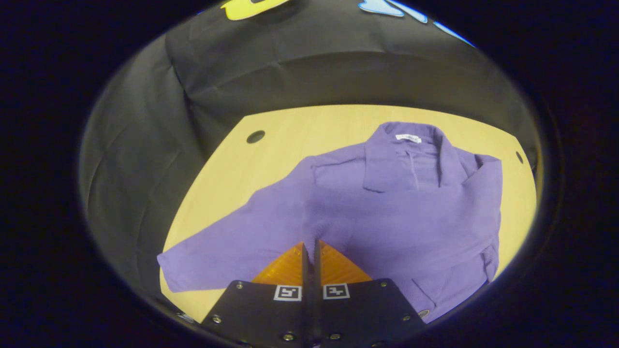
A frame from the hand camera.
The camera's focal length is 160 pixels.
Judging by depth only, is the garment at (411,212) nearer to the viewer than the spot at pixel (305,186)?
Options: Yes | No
Yes

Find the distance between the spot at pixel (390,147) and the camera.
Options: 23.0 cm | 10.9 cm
23.0 cm

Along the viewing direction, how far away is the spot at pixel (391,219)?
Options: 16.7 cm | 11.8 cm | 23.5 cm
16.7 cm

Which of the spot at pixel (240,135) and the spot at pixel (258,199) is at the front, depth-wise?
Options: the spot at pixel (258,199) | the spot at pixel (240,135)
the spot at pixel (258,199)

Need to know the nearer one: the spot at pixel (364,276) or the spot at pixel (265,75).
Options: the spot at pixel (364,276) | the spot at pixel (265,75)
the spot at pixel (364,276)

